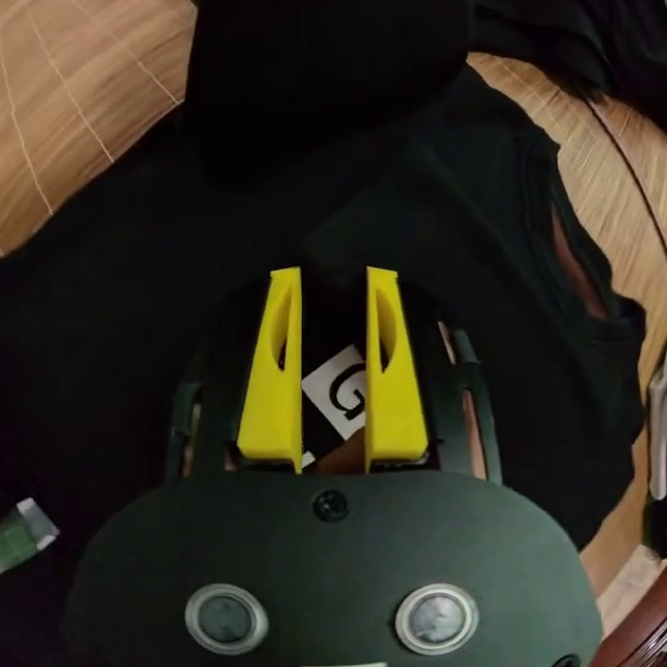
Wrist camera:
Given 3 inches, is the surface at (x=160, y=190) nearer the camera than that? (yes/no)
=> No
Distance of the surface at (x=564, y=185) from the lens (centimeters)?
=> Approximately 17.1 centimeters.
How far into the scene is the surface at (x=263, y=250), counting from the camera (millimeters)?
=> That's 141 millimeters.
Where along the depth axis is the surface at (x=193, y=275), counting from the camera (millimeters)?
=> About 138 millimeters from the camera.
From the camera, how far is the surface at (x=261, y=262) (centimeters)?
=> The surface at (x=261, y=262) sits about 14.1 centimeters away.
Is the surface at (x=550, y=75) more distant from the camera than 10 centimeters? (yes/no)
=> Yes
